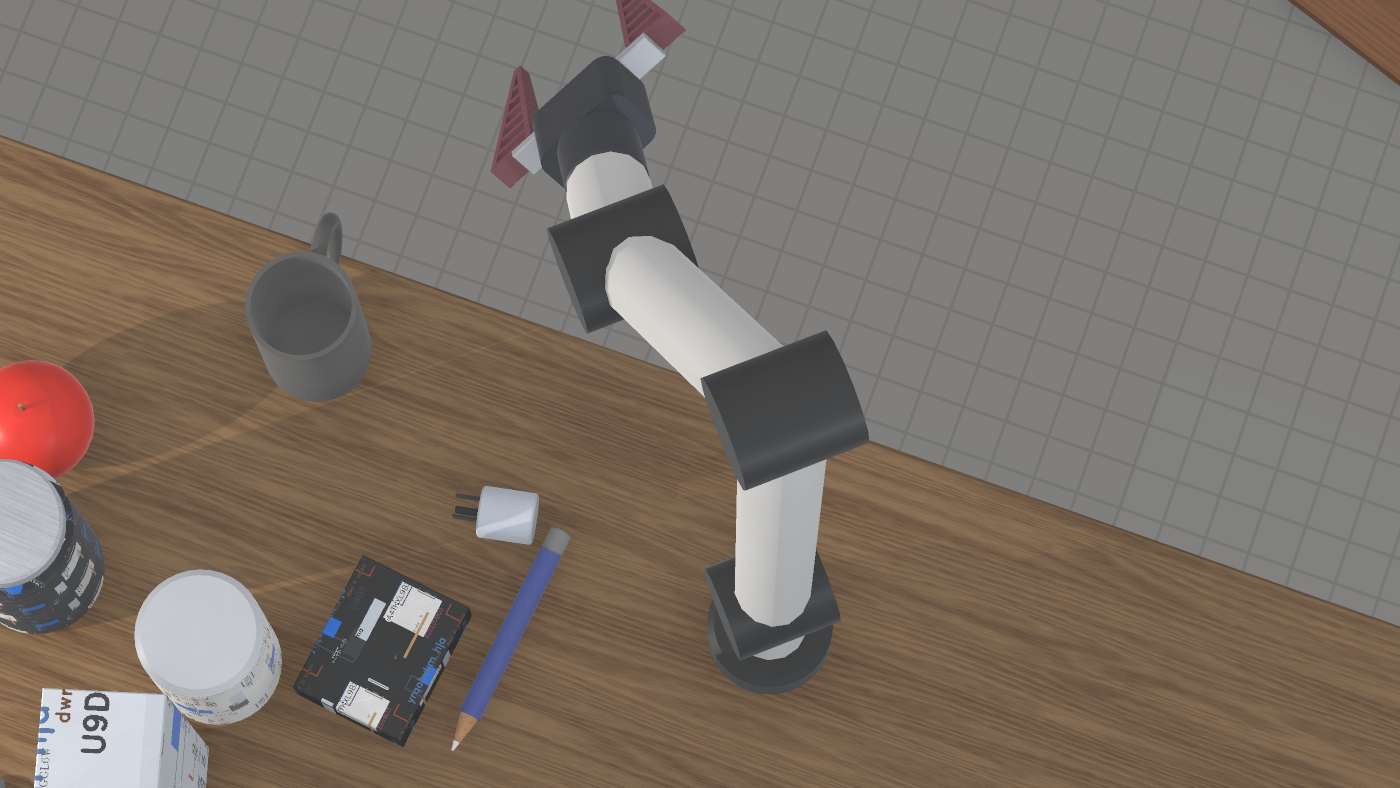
the charger located at [502, 514] distance from lens (m): 2.51
nearer to lens (the box located at [382, 651] / the spot at [1055, 224]): box located at [382, 651]
farther item, the spot at [51, 384] vs the spot at [873, 395]: spot at [873, 395]
